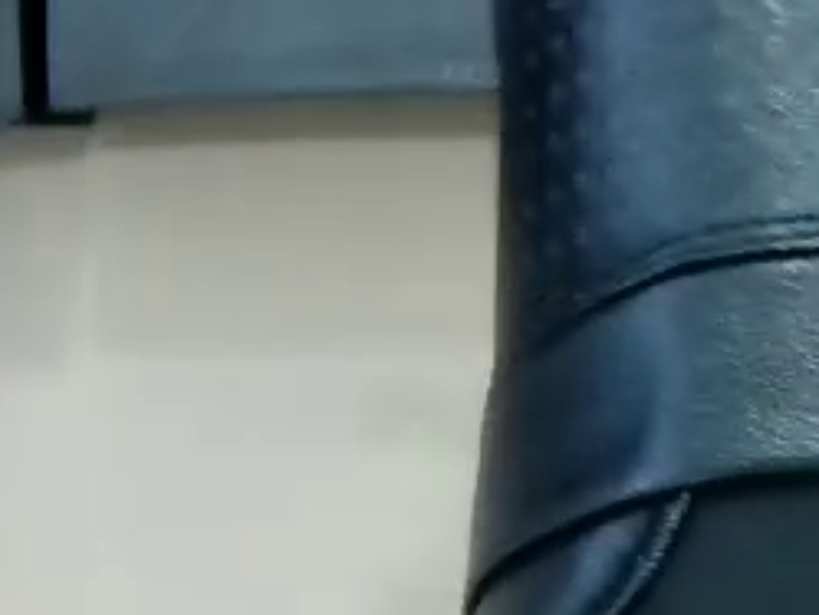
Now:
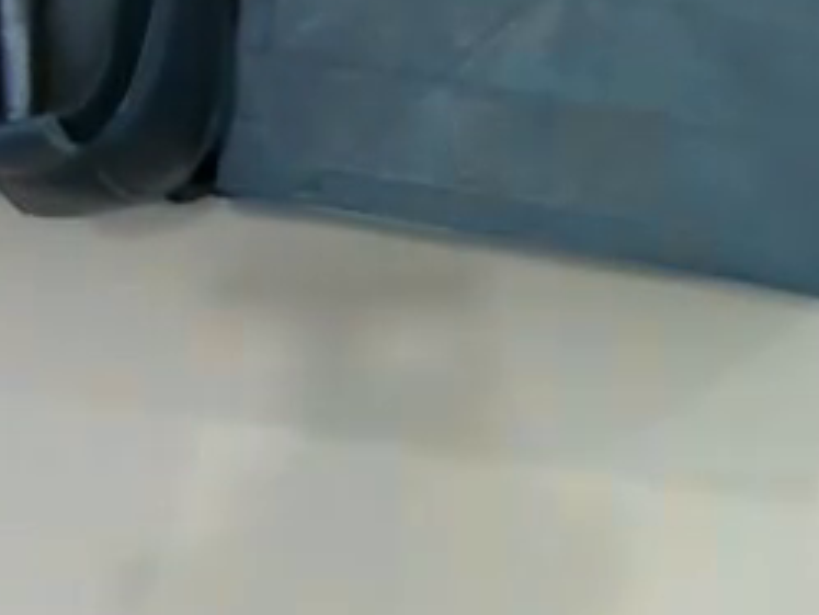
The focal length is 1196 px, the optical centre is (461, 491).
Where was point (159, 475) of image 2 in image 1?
[67, 422]
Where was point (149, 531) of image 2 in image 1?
[65, 480]
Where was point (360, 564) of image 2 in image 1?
[279, 481]
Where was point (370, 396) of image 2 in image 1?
[265, 305]
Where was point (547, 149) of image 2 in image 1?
out of view
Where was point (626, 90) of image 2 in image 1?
out of view
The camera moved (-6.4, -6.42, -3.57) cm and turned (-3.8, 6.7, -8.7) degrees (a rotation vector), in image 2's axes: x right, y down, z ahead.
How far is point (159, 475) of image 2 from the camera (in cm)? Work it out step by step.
Same point in image 1: (67, 422)
Lens distortion: too large to triangulate
Depth ≈ 39.2 cm
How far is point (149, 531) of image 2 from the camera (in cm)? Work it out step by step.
Same point in image 1: (65, 480)
Lens distortion: too large to triangulate
Depth ≈ 39.3 cm
